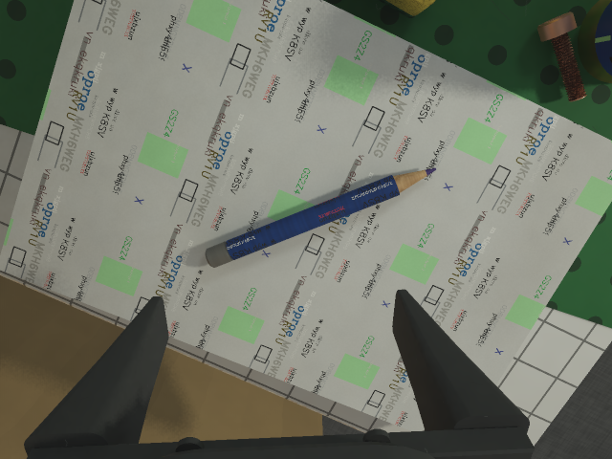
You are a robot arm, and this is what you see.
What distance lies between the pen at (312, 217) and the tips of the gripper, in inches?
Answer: I estimate 3.1 in.
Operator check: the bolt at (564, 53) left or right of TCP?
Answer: Right, that's it.
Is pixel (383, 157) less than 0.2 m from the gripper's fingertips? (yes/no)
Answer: Yes.
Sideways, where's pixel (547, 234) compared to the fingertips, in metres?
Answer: Should be 0.125 m right.
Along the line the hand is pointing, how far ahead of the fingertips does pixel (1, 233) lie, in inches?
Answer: 4.8 in ahead.
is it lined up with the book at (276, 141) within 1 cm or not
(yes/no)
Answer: No.
